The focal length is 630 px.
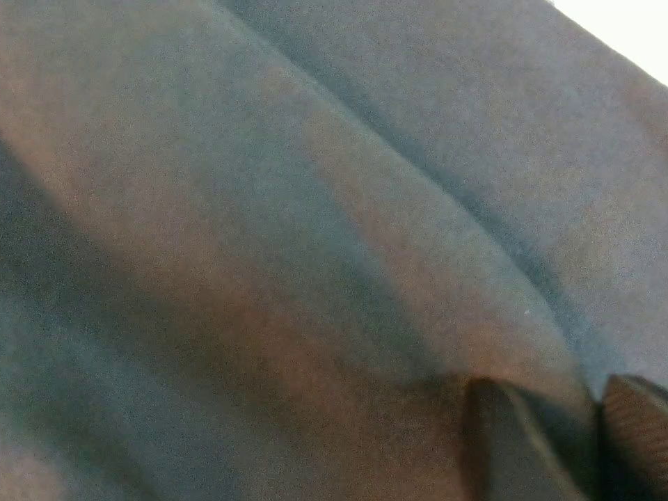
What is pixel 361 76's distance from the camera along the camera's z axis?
0.427 ft

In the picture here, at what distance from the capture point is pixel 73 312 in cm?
11.7

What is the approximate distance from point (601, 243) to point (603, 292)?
1.0cm

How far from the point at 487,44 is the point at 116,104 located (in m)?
0.075

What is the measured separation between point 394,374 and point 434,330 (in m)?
0.011

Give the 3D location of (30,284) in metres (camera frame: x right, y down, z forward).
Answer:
(-0.057, 0.006, 0.118)

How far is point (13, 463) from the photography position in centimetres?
10.5

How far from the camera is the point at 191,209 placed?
118 mm

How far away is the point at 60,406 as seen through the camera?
11.2 cm

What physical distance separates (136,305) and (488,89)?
82mm

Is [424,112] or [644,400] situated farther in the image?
[424,112]

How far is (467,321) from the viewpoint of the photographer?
11.2 cm

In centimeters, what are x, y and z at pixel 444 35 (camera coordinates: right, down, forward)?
(2.3, -4.4, 13.2)

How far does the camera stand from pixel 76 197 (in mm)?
118

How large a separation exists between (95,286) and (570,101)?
101 mm

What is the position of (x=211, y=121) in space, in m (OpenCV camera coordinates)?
(-0.023, -0.025, 0.120)

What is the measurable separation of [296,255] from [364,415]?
3.2 cm

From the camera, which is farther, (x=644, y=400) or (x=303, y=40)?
(x=303, y=40)

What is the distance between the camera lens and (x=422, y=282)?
0.379ft

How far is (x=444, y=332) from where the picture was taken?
0.113 metres
